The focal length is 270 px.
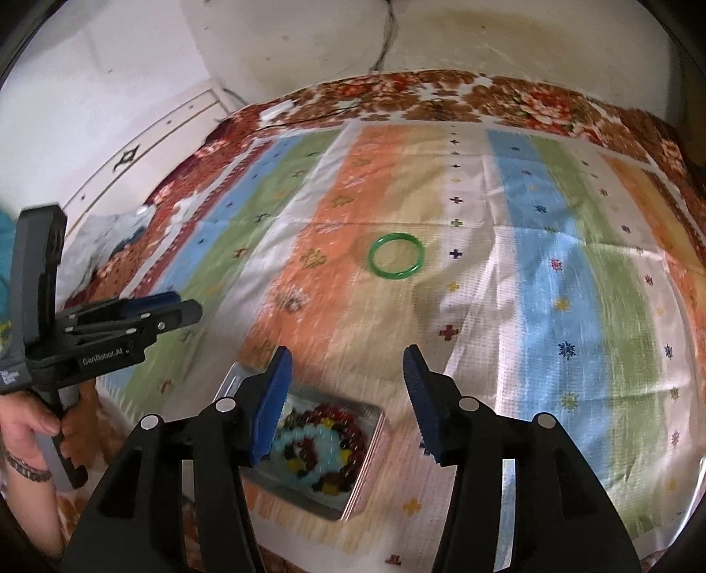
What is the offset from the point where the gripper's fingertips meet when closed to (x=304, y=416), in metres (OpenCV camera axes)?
(-0.046, 0.083, 0.103)

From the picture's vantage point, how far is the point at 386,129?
609 millimetres

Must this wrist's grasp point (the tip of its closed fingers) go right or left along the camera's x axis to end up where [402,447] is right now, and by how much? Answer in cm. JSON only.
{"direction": "right", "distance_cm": 4.3}

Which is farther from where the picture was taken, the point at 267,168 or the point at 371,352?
the point at 267,168

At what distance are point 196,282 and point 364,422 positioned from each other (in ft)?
1.231

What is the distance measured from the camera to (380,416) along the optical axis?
0.169 meters

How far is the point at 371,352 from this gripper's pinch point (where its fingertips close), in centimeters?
15.0

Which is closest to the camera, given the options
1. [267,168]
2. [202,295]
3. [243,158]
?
[202,295]

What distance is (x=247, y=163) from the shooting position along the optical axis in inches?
26.75

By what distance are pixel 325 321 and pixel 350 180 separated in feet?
0.995

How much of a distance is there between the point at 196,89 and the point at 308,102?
1.992 ft

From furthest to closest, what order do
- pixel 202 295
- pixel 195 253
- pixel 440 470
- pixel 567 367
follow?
pixel 195 253 > pixel 202 295 > pixel 567 367 > pixel 440 470

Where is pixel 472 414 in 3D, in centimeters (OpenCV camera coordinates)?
(3.7, 3.8, 7.0)

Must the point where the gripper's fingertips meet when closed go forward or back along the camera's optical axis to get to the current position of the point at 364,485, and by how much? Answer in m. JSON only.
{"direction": "forward", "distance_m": 0.025}

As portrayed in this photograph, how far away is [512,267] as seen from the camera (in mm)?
293

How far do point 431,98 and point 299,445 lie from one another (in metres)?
0.929

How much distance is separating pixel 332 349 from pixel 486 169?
42.2cm

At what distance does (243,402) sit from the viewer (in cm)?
8.0

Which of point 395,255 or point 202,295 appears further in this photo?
point 202,295

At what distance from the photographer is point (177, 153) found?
851 millimetres

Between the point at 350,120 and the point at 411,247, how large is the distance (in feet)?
1.899

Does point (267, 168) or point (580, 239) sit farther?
point (267, 168)

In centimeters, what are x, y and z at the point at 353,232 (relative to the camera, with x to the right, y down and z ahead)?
(0.2, -8.3, 39.4)

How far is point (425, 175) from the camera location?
44.8 cm

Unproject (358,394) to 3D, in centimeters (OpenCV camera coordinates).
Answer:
(0.6, 10.1, 24.8)

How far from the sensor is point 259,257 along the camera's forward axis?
1.323 ft

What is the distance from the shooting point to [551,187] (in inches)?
14.39
